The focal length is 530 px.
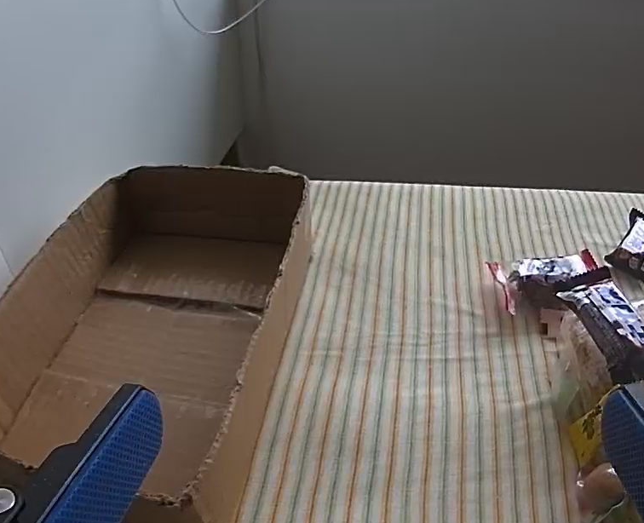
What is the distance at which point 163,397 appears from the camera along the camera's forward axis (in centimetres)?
29.8

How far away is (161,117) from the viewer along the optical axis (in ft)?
1.97

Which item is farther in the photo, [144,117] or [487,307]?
[144,117]

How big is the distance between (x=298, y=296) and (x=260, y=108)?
2.029 feet

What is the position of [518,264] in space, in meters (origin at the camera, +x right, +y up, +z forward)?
(0.137, -0.003, 0.350)

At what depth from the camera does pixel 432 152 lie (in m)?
0.89

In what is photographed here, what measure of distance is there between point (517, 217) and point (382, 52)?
48.1 cm

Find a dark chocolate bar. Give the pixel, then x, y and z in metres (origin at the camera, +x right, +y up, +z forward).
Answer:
(614, 330), at (0.157, -0.039, 0.251)

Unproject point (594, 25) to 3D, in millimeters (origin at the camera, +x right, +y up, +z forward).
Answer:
(429, 380, 697)

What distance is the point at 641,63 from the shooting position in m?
0.72

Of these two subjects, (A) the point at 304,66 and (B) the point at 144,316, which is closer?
(B) the point at 144,316

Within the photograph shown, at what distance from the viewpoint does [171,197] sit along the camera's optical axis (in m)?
0.41

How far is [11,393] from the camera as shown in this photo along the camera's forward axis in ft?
0.93

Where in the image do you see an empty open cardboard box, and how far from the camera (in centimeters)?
(154, 326), 34.6 centimeters

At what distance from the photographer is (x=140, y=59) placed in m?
0.53

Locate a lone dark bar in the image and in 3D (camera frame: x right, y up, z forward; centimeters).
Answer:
(637, 243), at (25.2, 1.3, 36.7)

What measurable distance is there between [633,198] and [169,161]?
0.54 m

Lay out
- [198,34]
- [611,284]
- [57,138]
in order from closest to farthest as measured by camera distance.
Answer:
[611,284], [57,138], [198,34]

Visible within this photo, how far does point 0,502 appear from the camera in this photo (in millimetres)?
68

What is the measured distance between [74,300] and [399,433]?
0.803 ft
